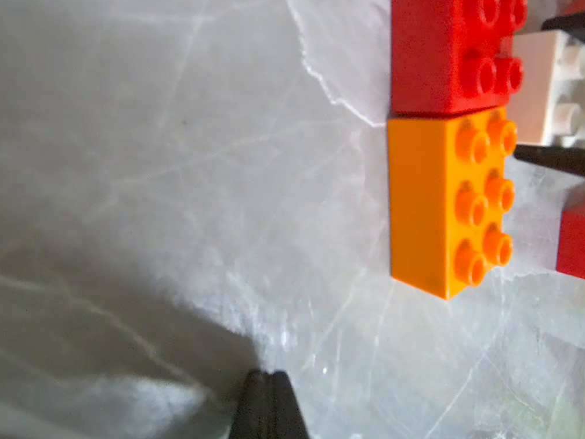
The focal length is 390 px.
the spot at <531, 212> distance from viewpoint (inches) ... 7.7
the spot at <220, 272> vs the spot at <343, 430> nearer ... spot at <220, 272>
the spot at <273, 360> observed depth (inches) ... 4.1
